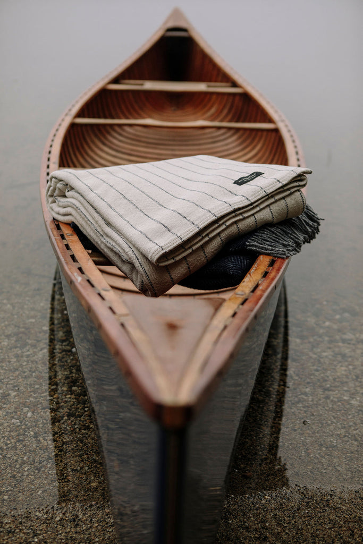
* **the pinstripe blanket at (172, 211) camera distance:** 5.7 ft
* **object length the pinstripe blanket at (172, 211):** 1.9 ft
